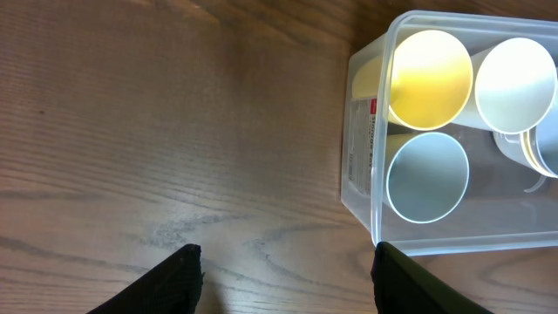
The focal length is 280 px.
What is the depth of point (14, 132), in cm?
24.6
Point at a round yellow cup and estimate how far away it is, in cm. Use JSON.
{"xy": [432, 68], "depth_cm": 25.0}
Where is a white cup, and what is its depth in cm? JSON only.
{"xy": [427, 162], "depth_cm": 27.0}
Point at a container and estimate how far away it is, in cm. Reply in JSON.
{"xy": [502, 218], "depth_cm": 35.2}
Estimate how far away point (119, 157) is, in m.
0.266
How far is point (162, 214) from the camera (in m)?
0.282
